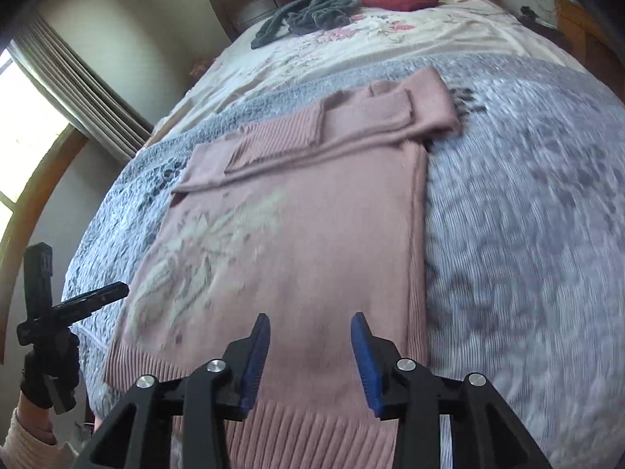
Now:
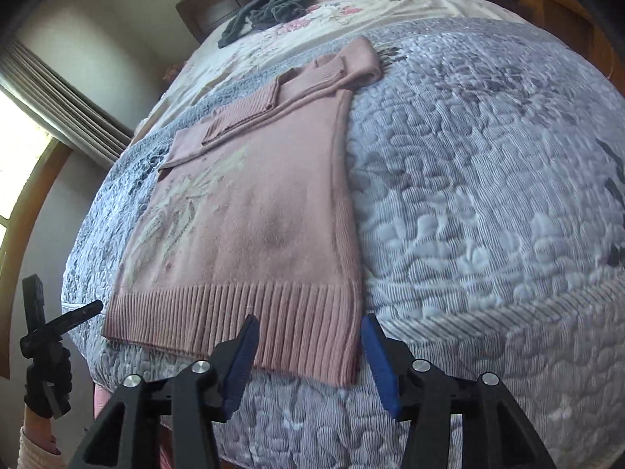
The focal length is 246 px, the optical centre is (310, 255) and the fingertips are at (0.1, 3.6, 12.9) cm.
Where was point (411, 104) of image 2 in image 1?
[505, 197]
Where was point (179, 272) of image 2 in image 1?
[192, 354]
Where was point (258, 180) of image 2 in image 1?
[298, 258]
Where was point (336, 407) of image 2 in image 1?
out of view
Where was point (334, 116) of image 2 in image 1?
[409, 192]
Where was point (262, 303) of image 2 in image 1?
[299, 432]
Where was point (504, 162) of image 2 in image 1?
[587, 302]
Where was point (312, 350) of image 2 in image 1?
out of view
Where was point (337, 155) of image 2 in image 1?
[416, 263]
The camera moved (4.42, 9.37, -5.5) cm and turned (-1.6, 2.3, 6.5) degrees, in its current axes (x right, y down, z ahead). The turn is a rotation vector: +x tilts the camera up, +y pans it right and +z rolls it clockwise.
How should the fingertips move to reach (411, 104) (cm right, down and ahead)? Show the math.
Match in image 1: (505, 197)
Lens distortion: too large to triangulate
Depth ≈ 22.3 cm
Right of the camera ≈ 11.5 cm
Down from the camera ≈ -17.1 cm
From the fingertips = (right, down, depth) - fingertips = (11.5, -17.1, 22.3) - (0.1, 3.6, 12.9) = (11.4, -20.7, 9.4) cm
If I closed now, would that point be between the fingertips? no
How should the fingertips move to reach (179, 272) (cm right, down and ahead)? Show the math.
Match in image 1: (192, 354)
Lens distortion: too large to triangulate
Depth ≈ 28.5 cm
Right of the camera ≈ -16.9 cm
Down from the camera ≈ 2.2 cm
From the fingertips = (right, down, depth) - fingertips = (-16.9, 2.2, 28.5) - (0.1, 3.6, 12.9) = (-17.0, -1.4, 15.6) cm
If I closed now, would that point be between the fingertips? no
